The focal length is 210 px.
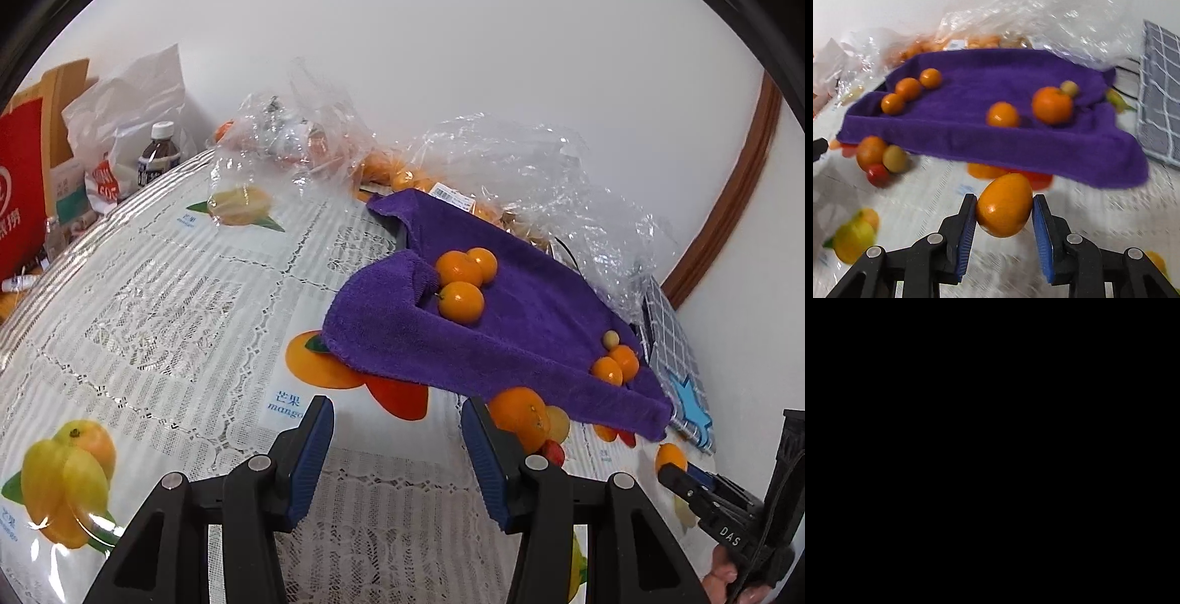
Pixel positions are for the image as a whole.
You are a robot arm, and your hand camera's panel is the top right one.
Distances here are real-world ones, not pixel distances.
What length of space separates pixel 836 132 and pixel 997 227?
328mm

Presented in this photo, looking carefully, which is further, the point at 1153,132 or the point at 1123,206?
the point at 1153,132

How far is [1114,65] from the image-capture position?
0.770 feet

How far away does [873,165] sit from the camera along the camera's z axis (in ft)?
0.608

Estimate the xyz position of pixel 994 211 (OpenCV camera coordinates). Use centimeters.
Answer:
(-0.1, 3.3, 10.4)

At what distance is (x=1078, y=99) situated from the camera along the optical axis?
23.3cm

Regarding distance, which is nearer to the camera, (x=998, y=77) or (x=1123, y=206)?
(x=1123, y=206)

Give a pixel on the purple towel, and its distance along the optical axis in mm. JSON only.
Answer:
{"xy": [987, 134], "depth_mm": 176}

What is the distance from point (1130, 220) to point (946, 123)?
183mm

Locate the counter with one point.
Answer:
(1150, 254)

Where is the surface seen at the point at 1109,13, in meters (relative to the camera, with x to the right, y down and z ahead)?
(0.169, -0.207, 0.227)

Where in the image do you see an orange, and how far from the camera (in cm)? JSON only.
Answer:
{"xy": [1005, 204], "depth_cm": 10.6}

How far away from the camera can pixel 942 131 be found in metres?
0.188

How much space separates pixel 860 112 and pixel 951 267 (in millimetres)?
276

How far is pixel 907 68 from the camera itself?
332 millimetres

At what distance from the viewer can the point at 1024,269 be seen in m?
0.124

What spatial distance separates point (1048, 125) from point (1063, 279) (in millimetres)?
169

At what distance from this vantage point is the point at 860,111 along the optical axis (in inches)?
9.88

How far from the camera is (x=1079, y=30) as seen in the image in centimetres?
28.4

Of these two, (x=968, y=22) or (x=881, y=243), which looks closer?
(x=881, y=243)
